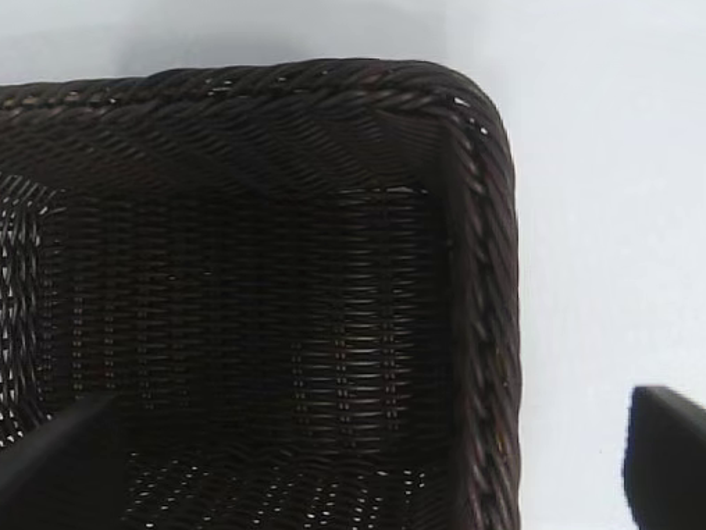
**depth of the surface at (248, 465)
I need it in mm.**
around 303 millimeters

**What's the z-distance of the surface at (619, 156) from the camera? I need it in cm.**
around 29.4 centimeters

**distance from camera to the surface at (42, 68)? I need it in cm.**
around 35.2 centimeters

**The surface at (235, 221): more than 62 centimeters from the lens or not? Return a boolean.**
false

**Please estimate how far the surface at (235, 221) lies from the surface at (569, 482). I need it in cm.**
around 17.9 centimeters

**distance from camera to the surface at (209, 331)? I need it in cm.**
around 31.6 centimeters

